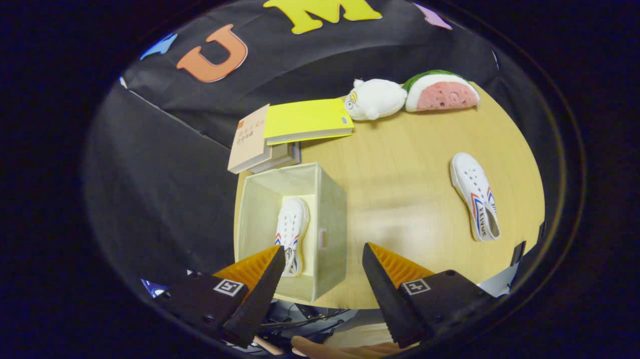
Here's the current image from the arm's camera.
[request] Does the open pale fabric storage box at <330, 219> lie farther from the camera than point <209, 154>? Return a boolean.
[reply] False
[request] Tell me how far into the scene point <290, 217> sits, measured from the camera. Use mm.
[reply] 389 mm
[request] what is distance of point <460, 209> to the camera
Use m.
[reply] 0.257 m
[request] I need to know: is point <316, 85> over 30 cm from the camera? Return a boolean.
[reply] True
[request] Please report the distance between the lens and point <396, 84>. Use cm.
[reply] 36.2 cm
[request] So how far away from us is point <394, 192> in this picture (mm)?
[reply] 354 mm
